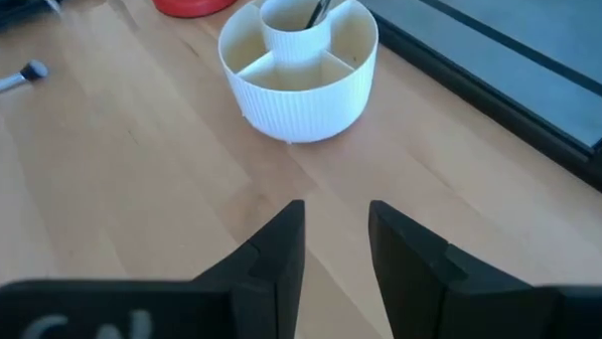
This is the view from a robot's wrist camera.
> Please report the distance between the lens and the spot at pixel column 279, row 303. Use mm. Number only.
61
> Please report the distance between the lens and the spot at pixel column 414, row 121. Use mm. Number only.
364
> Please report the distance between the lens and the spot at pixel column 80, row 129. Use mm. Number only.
407
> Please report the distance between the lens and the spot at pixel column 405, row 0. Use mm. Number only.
1860
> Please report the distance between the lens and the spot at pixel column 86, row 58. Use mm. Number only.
484
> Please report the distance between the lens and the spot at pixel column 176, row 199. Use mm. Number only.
338
